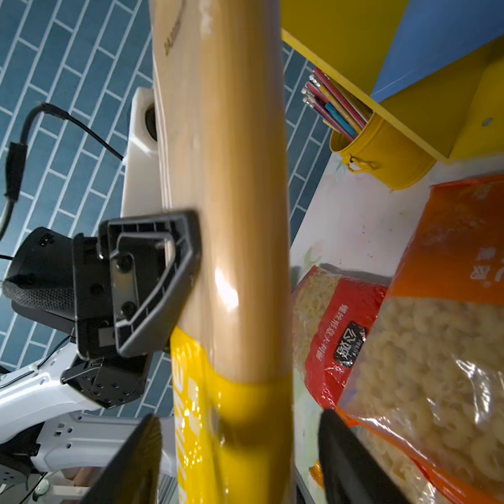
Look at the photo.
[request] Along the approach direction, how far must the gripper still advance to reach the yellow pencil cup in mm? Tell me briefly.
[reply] Something like 332 mm.
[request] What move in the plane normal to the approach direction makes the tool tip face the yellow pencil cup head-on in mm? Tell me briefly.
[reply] 201 mm right and 37 mm up, roughly.
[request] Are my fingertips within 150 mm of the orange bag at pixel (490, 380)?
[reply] Nope.
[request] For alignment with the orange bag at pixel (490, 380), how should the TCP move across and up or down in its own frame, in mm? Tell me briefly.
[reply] The gripper should go 164 mm right and 57 mm down.
